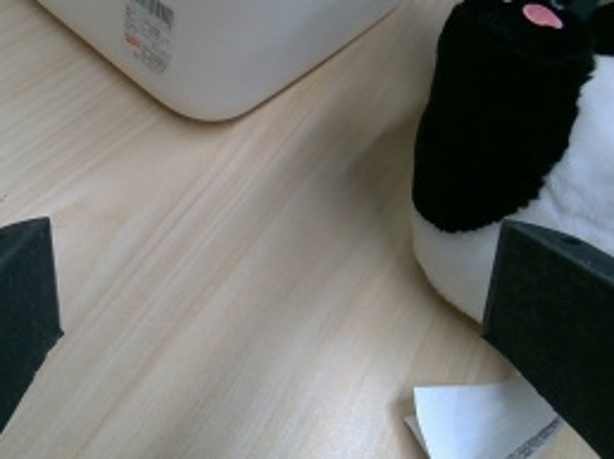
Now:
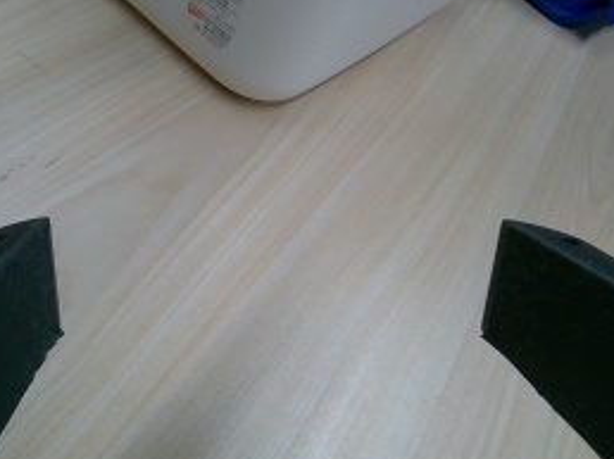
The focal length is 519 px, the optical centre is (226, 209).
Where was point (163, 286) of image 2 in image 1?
[109, 320]
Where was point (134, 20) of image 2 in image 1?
[81, 48]
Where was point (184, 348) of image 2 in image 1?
[130, 381]
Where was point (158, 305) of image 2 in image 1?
[104, 339]
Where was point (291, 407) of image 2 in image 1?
[239, 433]
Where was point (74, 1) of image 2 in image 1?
[21, 34]
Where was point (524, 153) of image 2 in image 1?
hidden
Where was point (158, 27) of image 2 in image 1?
[103, 54]
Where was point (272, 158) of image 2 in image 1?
[222, 178]
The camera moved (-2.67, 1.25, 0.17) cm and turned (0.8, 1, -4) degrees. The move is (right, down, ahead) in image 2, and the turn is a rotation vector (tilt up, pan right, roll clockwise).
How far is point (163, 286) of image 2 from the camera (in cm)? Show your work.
In image 1: (109, 320)
Lens distortion: small
With the camera's turn undone = (109, 320) rotated by (-0.8, -1, 4) degrees = (91, 319)
Shift in x = 91 - 163 = -72 px
Pixels from centre = 91 - 226 = -135 px
Depth = (focal length * move right - pixels from centre * move ahead) / shift = (519 * (-2.67) - (-135) * 0.17) / (-72) = (-1385.73 - (-22.95)) / (-72) = -1362.78 / (-72) = 18.9 cm
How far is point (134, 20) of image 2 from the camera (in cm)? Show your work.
In image 1: (81, 48)
Lens distortion: small
With the camera's turn undone = (81, 48) rotated by (-0.8, -1, 4) degrees = (83, 45)
Shift in x = 83 - 134 = -51 px
Pixels from centre = 83 - 226 = -143 px
Depth = (focal length * move right - pixels from centre * move ahead) / shift = (519 * (-2.67) - (-143) * 0.17) / (-51) = (-1385.73 - (-24.31)) / (-51) = -1361.42 / (-51) = 26.7 cm
